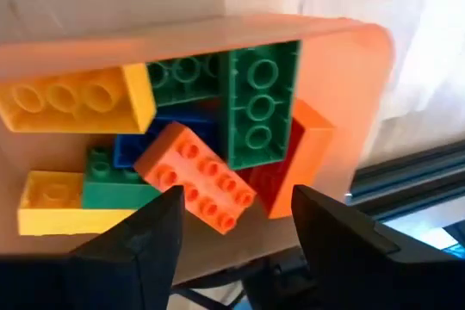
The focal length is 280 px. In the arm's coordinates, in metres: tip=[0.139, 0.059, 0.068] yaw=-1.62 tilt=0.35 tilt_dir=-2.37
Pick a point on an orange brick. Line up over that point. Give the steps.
Orange brick: at (177, 162)
Going straight down, the gripper lands at: (213, 150)
Gap right in the image: about -0.019 m
Gap up in the image: about -0.002 m
Image right, in the arm's axes = (cos(yaw), sin(yaw)) = (cos(-1.62), sin(-1.62)) = (-0.049, -0.999)
Image up, in the arm's axes = (-sin(yaw), cos(yaw)) = (0.999, -0.049)
Move = gap right * image right + gap up * image up = -0.019 * (-0.049, -0.999) + (-0.002) * (0.999, -0.049) = (-0.001, 0.019) m
Goal = tip + move = (0.139, 0.059) + (-0.001, 0.019) = (0.138, 0.078) m
Distance to move = sqrt((-0.001)^2 + 0.019^2) = 0.019 m
Lined up before moving (within 0.02 m)? 0.019 < 0.02, so yes
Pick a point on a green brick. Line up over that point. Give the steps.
Green brick: at (183, 77)
Going straight down, the gripper lands at: (213, 150)
Gap right in the image: about -0.012 m
Gap up in the image: about 0.035 m
Image right, in the arm's axes = (cos(yaw), sin(yaw)) = (cos(-1.62), sin(-1.62)) = (-0.049, -0.999)
Image up, in the arm's axes = (-sin(yaw), cos(yaw)) = (0.999, -0.049)
Move = gap right * image right + gap up * image up = -0.012 * (-0.049, -0.999) + 0.035 * (0.999, -0.049) = (0.036, 0.010) m
Goal = tip + move = (0.139, 0.059) + (0.036, 0.010) = (0.175, 0.069) m
Distance to move = sqrt(0.036^2 + 0.010^2) = 0.037 m
Lined up before moving (within 0.02 m)? 0.037 >= 0.02, so no
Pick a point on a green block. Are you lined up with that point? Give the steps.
Green block: at (116, 189)
Going straight down, the gripper lands at: (213, 150)
Gap right in the image: about -0.050 m
Gap up in the image: about -0.018 m
Image right, in the arm's axes = (cos(yaw), sin(yaw)) = (cos(-1.62), sin(-1.62)) = (-0.049, -0.999)
Image up, in the arm's axes = (-sin(yaw), cos(yaw)) = (0.999, -0.049)
Move = gap right * image right + gap up * image up = -0.050 * (-0.049, -0.999) + (-0.018) * (0.999, -0.049) = (-0.016, 0.051) m
Goal = tip + move = (0.139, 0.059) + (-0.016, 0.051) = (0.123, 0.110) m
Distance to move = sqrt((-0.016)^2 + 0.051^2) = 0.053 m
Lined up (within 0.02 m)? 0.053 >= 0.02, so no
